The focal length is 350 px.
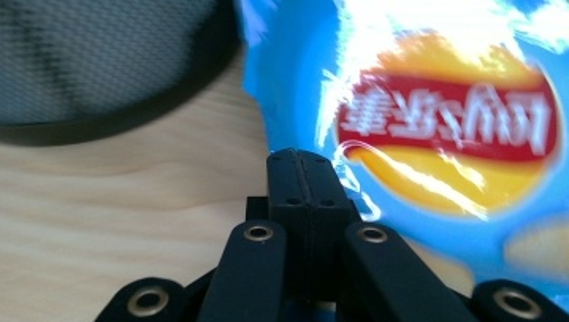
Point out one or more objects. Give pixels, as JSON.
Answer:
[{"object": "glossy blue crisp bag", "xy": [441, 97]}]

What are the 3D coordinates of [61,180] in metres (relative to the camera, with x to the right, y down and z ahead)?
(-0.103, 0.009, 0.153)

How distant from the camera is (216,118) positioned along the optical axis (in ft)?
0.59

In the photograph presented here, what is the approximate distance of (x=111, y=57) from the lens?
135mm

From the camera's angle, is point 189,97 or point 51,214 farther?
point 189,97

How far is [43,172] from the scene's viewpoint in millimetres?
155

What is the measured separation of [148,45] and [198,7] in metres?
0.03

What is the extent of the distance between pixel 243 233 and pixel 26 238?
0.12m

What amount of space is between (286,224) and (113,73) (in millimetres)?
106

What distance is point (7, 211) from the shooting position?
143 mm

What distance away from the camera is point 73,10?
115mm

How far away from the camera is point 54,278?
129 millimetres

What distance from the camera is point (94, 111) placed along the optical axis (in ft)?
0.49

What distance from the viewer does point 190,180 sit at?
15.7cm

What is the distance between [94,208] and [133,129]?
0.04 metres

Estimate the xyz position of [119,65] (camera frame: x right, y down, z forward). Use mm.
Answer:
(-69, -40, 140)

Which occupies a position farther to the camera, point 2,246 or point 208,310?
point 2,246

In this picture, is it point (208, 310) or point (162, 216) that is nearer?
point (208, 310)
